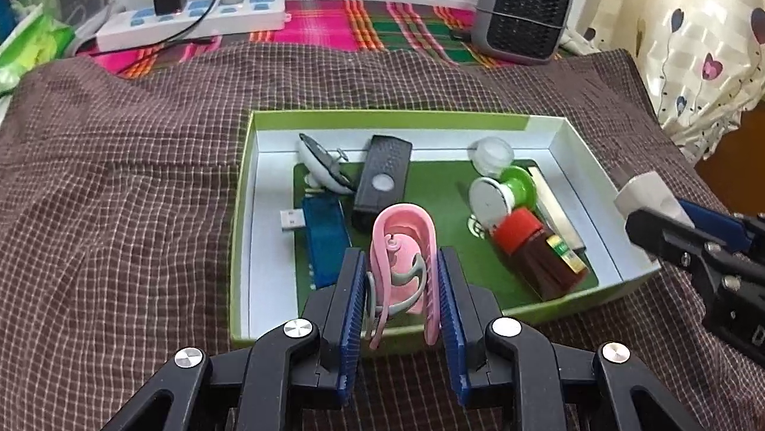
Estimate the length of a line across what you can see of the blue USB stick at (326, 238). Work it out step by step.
Physical size ≈ 2.2 cm
Edge pixels: (306, 241), (349, 236)
Size in the image = √((349 − 306)² + (241 − 236)²) = 43 px
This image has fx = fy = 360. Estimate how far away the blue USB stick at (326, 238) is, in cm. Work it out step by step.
Distance = focal length × physical size ÷ size in the image = 360 × 2.2 ÷ 43 = 18.4 cm
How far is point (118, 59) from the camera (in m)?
0.317
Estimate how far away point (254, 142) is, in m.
0.217
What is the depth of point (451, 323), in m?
0.081
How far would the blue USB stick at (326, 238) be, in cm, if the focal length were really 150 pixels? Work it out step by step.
Distance = focal length × physical size ÷ size in the image = 150 × 2.2 ÷ 43 = 7.7 cm
